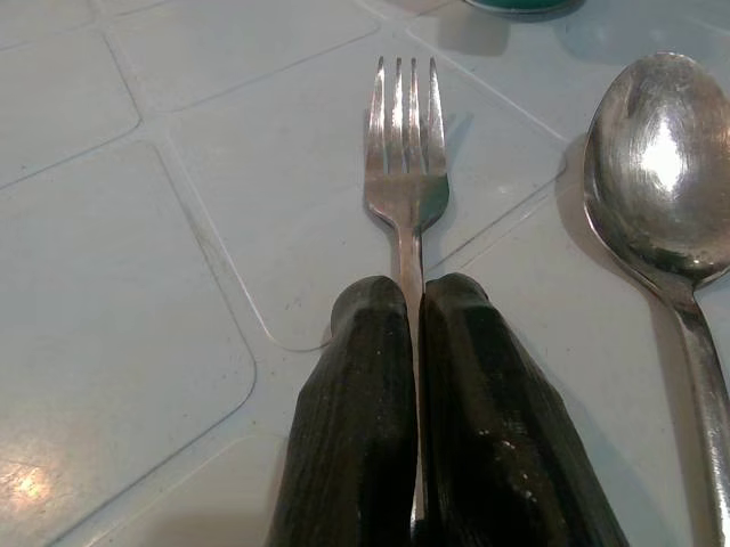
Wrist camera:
Pixel [122, 459] further away than the silver fork at [406, 148]? Reply YES or NO. -> NO
Depth of the silver spoon at [662, 171] from the viewer (cm)? -> approximately 11.5 centimeters
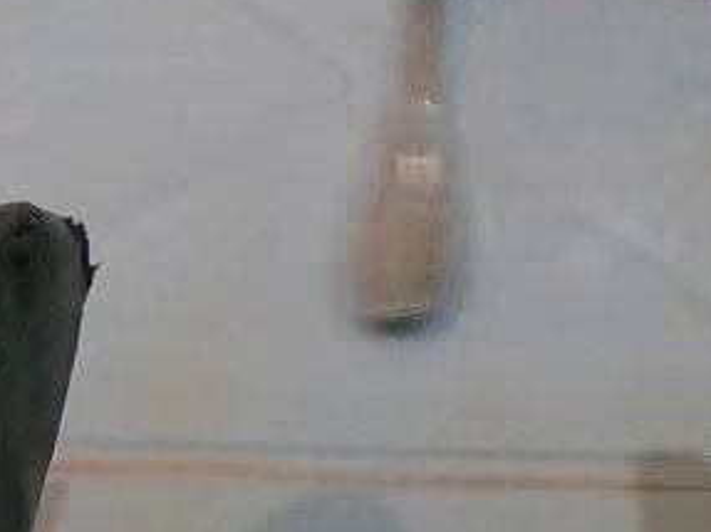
Pixel [526, 357] further away than the fork at [410, 186]? Reply YES or NO. -> NO
Depth of pixel [357, 431] from the viewer (cm)? -> approximately 13.3 centimeters
